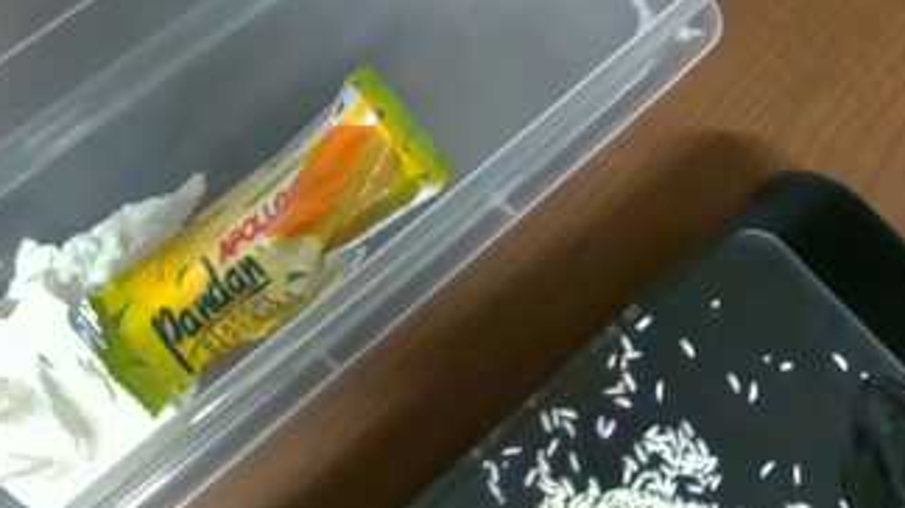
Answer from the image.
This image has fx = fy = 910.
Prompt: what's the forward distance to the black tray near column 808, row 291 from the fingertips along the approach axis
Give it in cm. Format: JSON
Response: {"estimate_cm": 19.8}

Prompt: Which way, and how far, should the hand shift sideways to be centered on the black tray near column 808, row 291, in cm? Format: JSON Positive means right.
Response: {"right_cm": 15.1}

